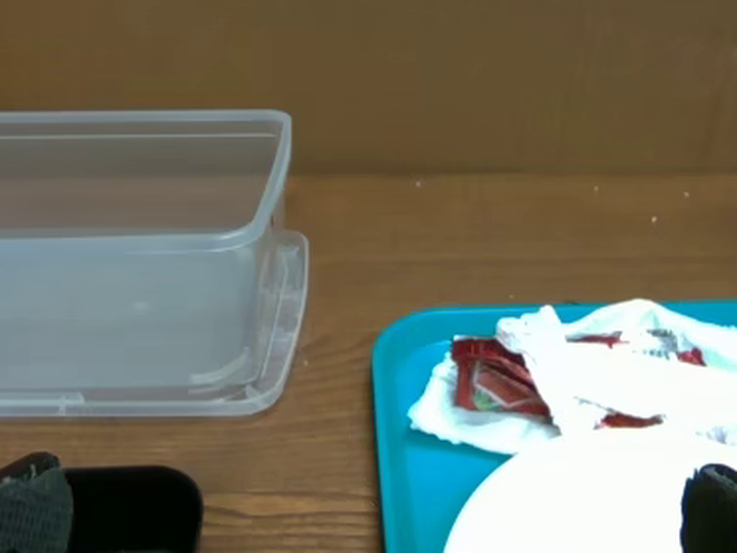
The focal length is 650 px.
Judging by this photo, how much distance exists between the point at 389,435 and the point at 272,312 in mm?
121

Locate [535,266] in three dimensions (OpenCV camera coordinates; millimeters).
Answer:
(123, -7, 469)

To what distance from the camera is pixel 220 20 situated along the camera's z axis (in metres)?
0.54

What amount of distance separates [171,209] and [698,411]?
1.198 ft

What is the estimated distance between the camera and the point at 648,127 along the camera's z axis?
591mm

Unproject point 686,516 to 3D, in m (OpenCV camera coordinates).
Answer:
(0.048, 0.036, 0.096)

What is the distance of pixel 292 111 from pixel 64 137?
0.681ft

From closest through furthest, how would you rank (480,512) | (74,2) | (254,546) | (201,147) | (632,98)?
(480,512)
(254,546)
(201,147)
(74,2)
(632,98)

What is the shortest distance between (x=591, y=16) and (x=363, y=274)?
0.992 ft

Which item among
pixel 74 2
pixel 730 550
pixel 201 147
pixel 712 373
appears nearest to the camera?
pixel 730 550

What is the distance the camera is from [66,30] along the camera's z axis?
21.68 inches

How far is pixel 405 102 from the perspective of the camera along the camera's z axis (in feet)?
1.90

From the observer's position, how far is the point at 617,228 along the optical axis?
1.694ft

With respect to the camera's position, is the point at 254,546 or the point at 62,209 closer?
the point at 254,546

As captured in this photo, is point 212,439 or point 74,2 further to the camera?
point 74,2

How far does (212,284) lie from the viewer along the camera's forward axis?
31.8 cm

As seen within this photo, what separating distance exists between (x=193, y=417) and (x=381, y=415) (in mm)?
101

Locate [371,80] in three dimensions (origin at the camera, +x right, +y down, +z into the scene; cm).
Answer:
(0.3, -17.5, 56.9)

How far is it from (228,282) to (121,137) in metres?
0.18

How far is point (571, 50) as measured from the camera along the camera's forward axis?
553 millimetres

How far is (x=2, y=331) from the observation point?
13.47 inches

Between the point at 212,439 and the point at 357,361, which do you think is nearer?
the point at 212,439

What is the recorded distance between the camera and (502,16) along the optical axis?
21.17 inches
